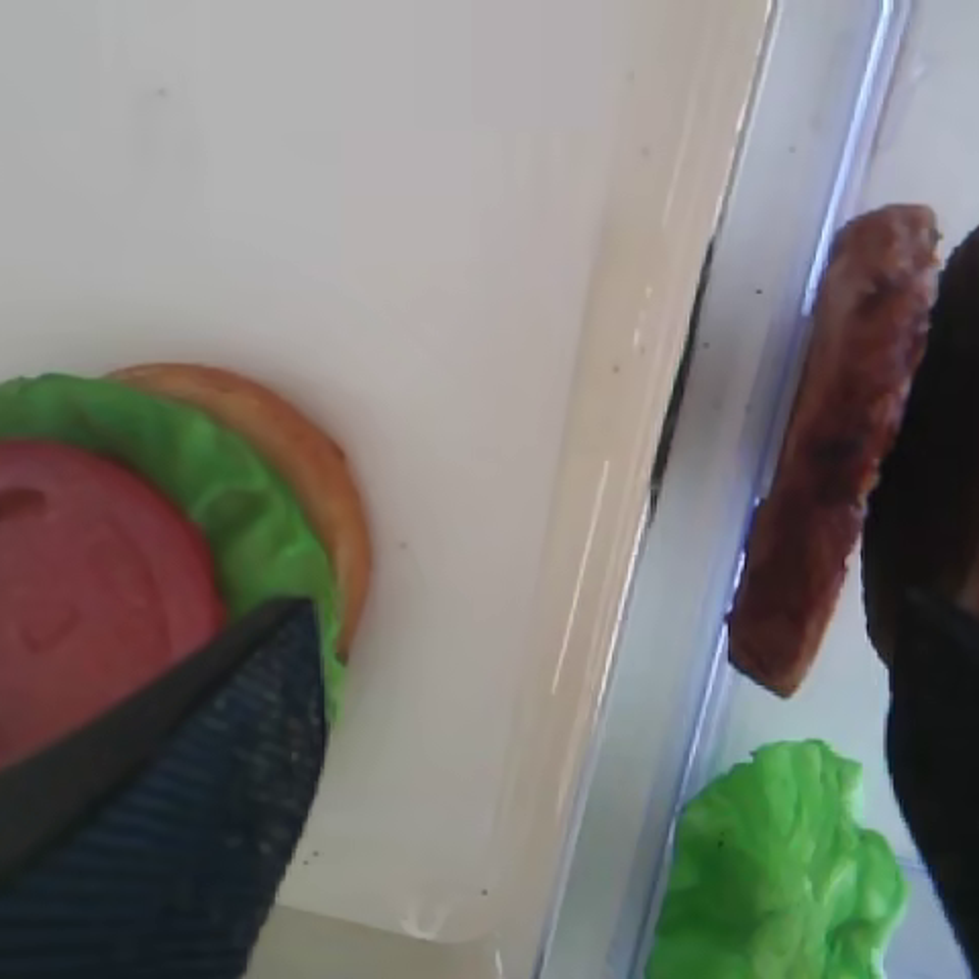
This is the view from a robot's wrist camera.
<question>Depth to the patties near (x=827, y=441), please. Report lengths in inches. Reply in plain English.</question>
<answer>It's about 5.6 inches away.</answer>
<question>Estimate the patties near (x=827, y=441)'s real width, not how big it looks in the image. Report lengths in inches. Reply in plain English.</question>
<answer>0.6 inches, roughly.</answer>
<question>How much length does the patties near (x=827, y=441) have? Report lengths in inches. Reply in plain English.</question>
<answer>Around 3.2 inches long.</answer>
